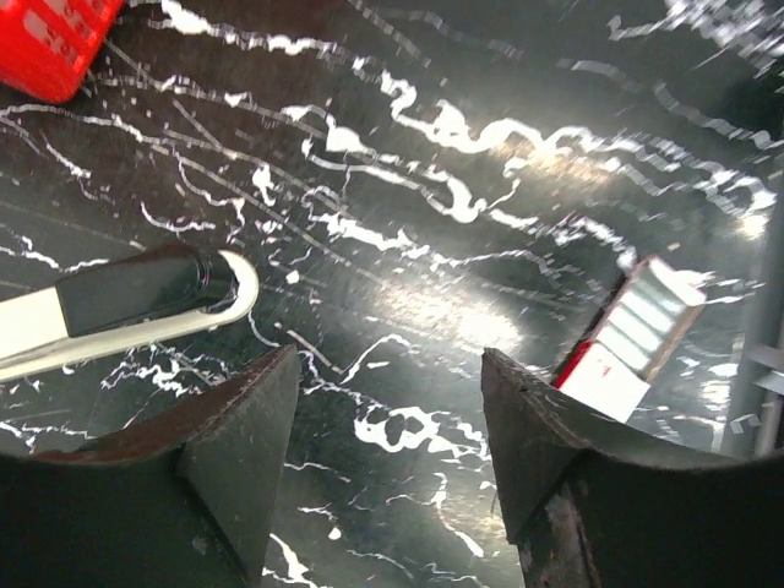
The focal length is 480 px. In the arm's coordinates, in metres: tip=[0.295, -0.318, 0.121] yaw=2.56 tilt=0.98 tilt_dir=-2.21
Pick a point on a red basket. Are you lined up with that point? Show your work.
Red basket: pixel (50, 37)
Where the gripper would land if it went straight down: (373, 357)
Error right in the image ≈ -0.149 m
Error up in the image ≈ 0.141 m
Image right, in the arm's axes = (cos(yaw), sin(yaw)) = (cos(2.56), sin(2.56)) = (-0.836, 0.549)
Image up, in the arm's axes = (-sin(yaw), cos(yaw)) = (-0.549, -0.836)
Move = error right * image right + error up * image up = -0.149 * (-0.836, 0.549) + 0.141 * (-0.549, -0.836) = (0.047, -0.200) m
Goal = tip + move = (0.295, -0.318) + (0.047, -0.200) = (0.342, -0.518) m
Distance to move = sqrt(0.047^2 + (-0.200)^2) = 0.205 m
Lined up (within 0.02 m)? 0.205 >= 0.02, so no
